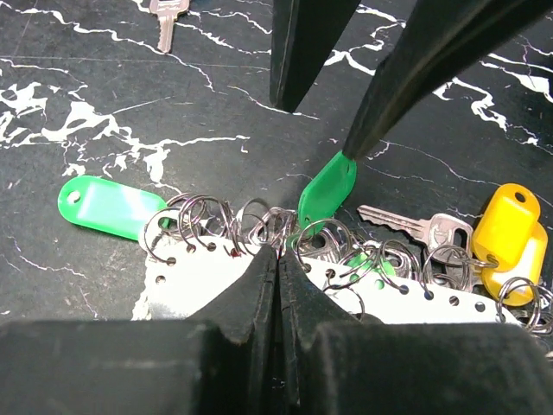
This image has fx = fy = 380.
Left or right of the gripper: the yellow key seen at (502, 233)?
From what I can see, right.

Left or right of the gripper: the green-tagged key seen at (103, 205)?
From what I can see, left.

In the direction the gripper is pointing, how far off is the green-tagged key seen at (103, 205)?
Around 2.4 cm to go.

Robot, how far forward along the gripper's pointing direction is the yellow key seen at (502, 233) from your fingertips?
Close to 1.6 cm.

